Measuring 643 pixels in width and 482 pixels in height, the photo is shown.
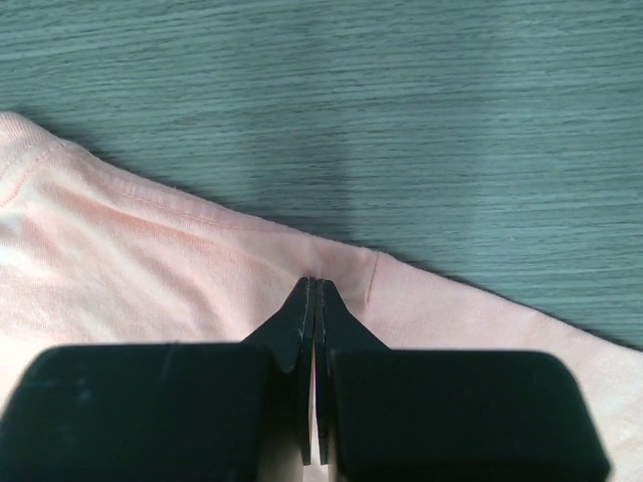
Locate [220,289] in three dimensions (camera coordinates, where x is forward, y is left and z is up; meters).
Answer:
(0.160, 0.042, -0.020)

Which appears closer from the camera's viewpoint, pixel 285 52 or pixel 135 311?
pixel 285 52

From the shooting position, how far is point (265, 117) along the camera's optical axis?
0.143m

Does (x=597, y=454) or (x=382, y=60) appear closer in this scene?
(x=597, y=454)

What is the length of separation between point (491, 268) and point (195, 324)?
12.1 centimetres

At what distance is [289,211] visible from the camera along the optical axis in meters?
0.151

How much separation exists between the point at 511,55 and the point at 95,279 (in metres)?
0.179

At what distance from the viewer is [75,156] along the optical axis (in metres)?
0.145

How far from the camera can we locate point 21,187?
0.148 meters

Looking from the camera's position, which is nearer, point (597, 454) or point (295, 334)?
point (597, 454)

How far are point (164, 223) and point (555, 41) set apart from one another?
0.501ft

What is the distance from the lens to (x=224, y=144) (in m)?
0.147

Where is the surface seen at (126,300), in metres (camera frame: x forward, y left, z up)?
(0.164, 0.082, -0.025)

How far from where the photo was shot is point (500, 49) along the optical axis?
0.429ft

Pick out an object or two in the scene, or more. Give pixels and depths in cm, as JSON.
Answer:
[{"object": "pink cloth", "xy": [151, 271], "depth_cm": 15.9}]

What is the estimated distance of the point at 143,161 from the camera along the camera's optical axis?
0.151m

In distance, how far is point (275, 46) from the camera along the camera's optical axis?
0.137 meters
